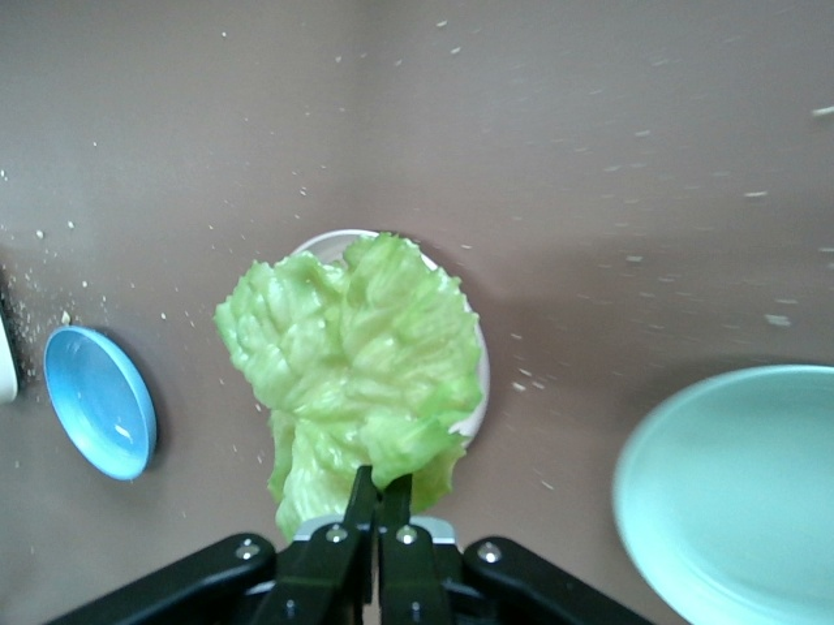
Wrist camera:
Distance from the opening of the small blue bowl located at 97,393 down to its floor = 2.0 centimeters
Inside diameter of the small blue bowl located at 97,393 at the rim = 17.8 centimeters
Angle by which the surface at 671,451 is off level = 29 deg
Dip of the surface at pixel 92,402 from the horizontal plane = 6 deg
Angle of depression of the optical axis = 57 deg
